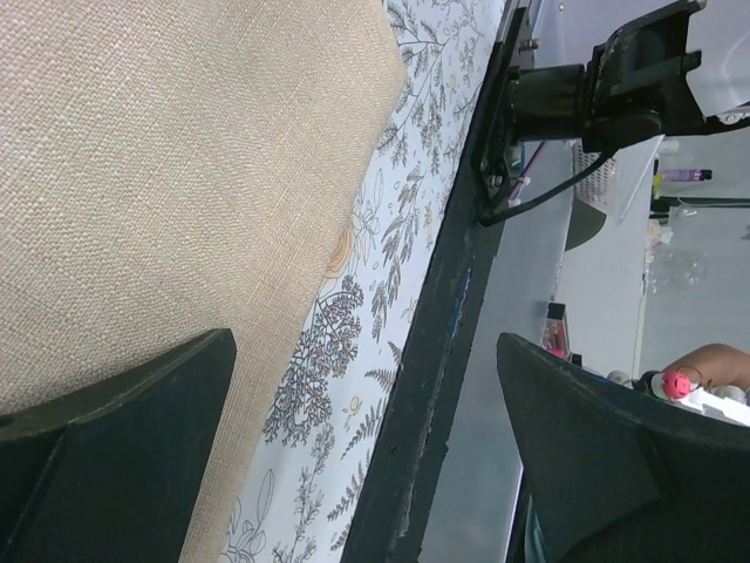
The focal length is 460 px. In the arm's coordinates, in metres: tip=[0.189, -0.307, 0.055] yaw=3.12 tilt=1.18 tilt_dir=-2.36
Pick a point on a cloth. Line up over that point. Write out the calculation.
Cloth: at (189, 141)
Spot straight below the gripper: (273, 326)
Error right in the picture ≈ -0.035 m
Error up in the picture ≈ 0.061 m
Picture right, in the arm's axes = (cos(yaw), sin(yaw)) = (cos(3.12), sin(3.12)) = (-1.000, 0.022)
Picture up, in the arm's axes = (-sin(yaw), cos(yaw)) = (-0.022, -1.000)
Move = error right · picture right + error up · picture up = -0.035 · (-1.000, 0.022) + 0.061 · (-0.022, -1.000) = (0.034, -0.062) m
Goal = tip + move = (0.189, -0.307) + (0.034, -0.062) = (0.223, -0.369) m
Length of the move = √(0.034² + (-0.062)²) = 0.071 m
Lined up before moving (within 0.02 m)? 0.071 ≥ 0.02, so no
